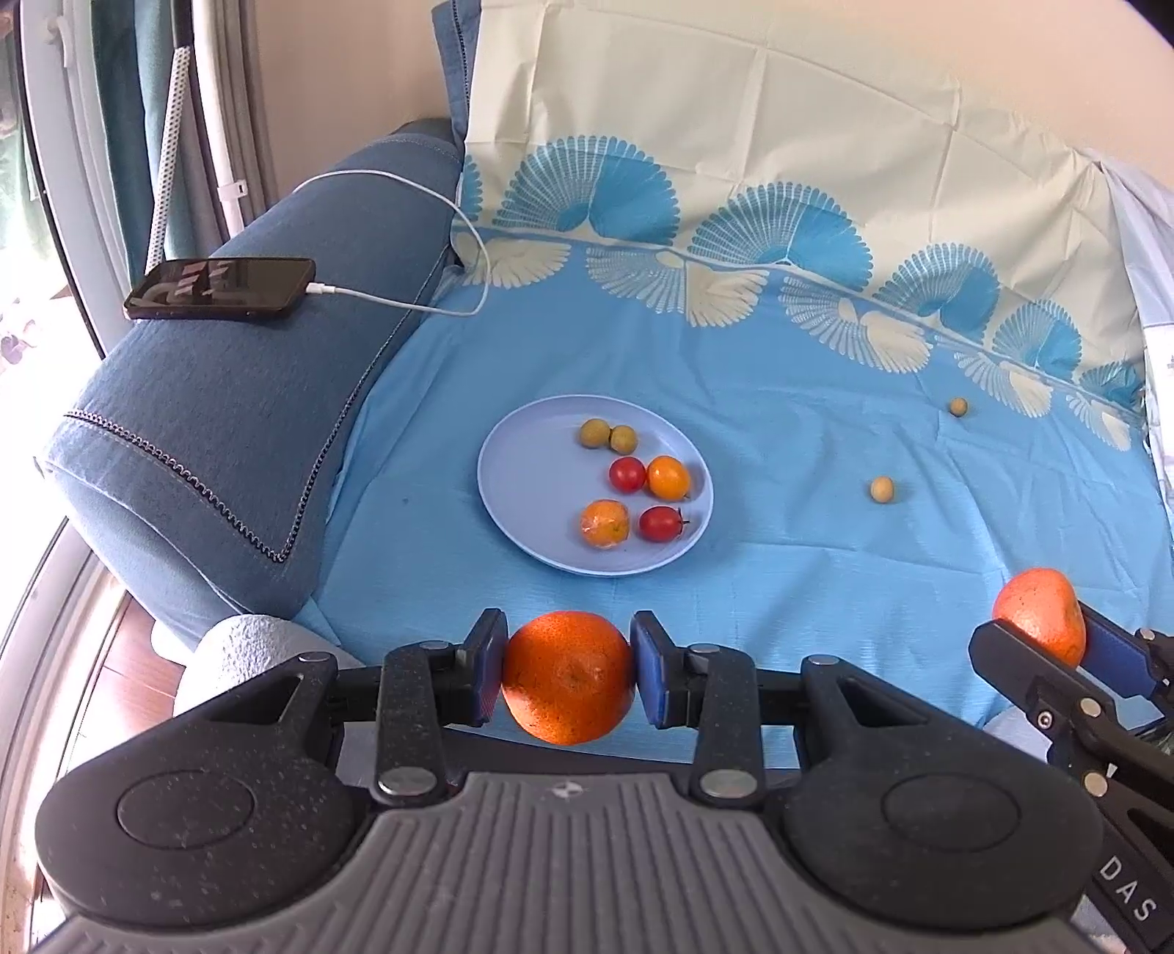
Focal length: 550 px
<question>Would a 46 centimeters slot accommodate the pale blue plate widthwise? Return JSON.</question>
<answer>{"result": true}</answer>
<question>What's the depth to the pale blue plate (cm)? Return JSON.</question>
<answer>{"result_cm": 47}</answer>
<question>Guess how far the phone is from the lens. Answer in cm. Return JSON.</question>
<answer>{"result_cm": 34}</answer>
